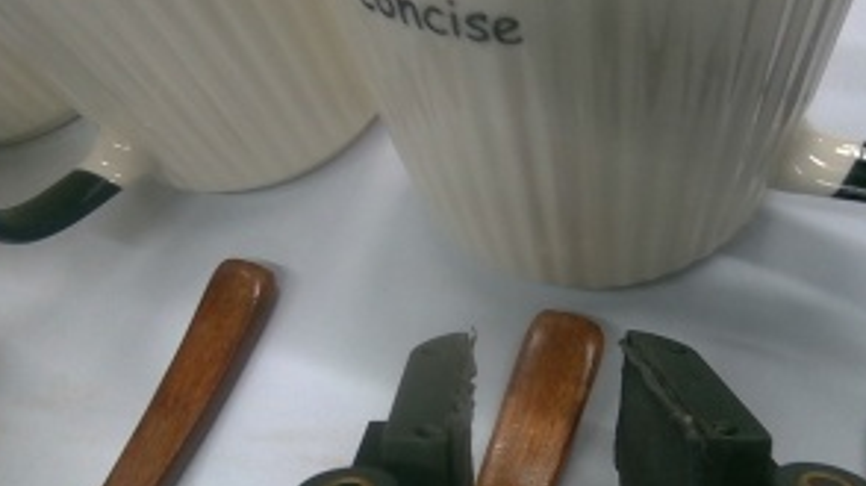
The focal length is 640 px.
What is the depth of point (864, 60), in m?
0.152
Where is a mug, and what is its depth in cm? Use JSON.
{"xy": [590, 107], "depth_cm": 8.4}
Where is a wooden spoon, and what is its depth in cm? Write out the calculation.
Pixel: (240, 296)
Opposite edges: (135, 431), (186, 460)
Size in the image = sqrt((186 - 135)^2 + (460 - 431)^2) = 59 px
Physical size ≈ 1.3 cm
Depth = focal length * physical size / size in the image = 640 * 1.3 / 59 = 14.1 cm
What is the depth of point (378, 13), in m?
0.081
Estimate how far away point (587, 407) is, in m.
0.129
